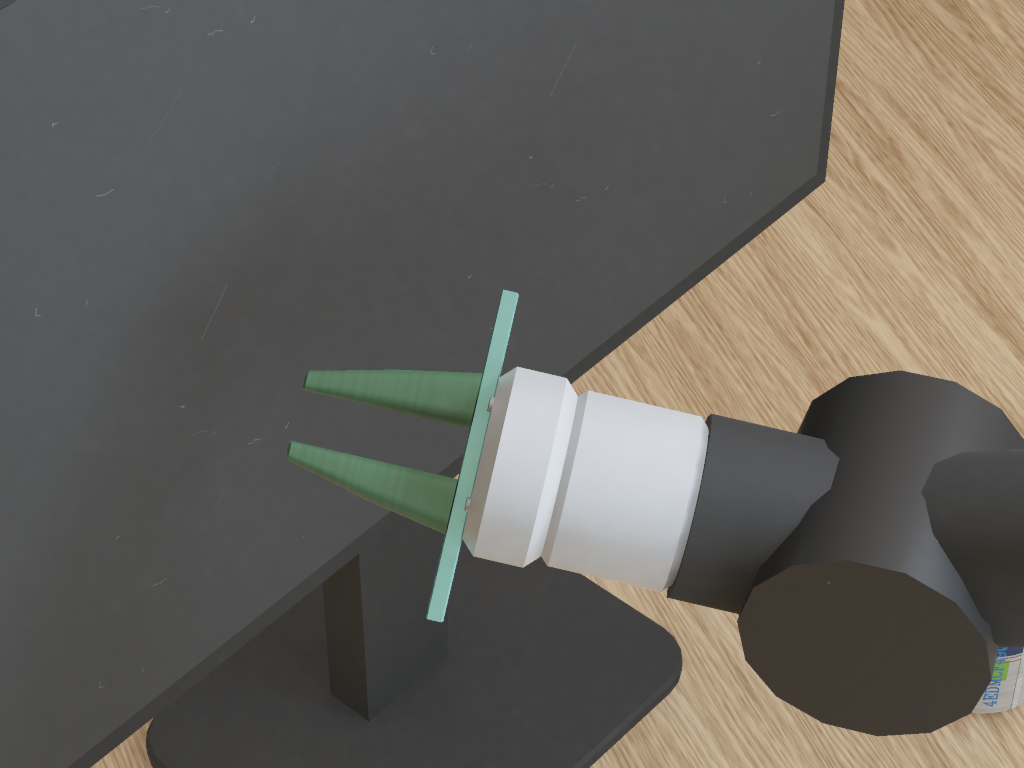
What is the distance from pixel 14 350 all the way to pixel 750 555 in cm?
25.6

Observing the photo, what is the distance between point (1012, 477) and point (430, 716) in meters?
0.45

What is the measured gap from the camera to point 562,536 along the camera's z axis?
34.11 inches

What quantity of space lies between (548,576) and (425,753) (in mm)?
124

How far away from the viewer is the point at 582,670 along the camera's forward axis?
4.079ft

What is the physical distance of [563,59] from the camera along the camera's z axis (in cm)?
105.9

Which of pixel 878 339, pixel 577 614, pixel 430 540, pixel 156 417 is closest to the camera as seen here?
pixel 156 417

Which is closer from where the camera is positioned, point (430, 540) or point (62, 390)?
point (62, 390)

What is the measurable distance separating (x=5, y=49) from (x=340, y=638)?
1.484ft

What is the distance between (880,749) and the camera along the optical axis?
1.22 meters

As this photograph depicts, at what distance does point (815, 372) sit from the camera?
1.41 metres

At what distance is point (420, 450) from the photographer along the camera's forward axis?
111.9cm

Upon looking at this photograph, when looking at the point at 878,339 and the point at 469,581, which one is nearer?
the point at 469,581

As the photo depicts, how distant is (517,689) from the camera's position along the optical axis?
1235 millimetres

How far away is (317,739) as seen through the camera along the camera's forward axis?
3.981 feet

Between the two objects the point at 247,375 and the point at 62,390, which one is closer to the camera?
the point at 62,390

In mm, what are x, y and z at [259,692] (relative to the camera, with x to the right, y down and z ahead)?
(-119, 146, 1234)

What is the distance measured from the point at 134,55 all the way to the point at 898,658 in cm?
31.9

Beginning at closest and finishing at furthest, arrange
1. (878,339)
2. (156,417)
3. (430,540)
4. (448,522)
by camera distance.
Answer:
1. (448,522)
2. (156,417)
3. (430,540)
4. (878,339)

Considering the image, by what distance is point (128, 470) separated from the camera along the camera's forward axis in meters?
0.96

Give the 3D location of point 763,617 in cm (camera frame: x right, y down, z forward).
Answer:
(8.3, 7.7, 86.3)

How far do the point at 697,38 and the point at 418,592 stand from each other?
0.925 feet

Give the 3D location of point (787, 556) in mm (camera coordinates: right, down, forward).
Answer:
(89, 56, 849)
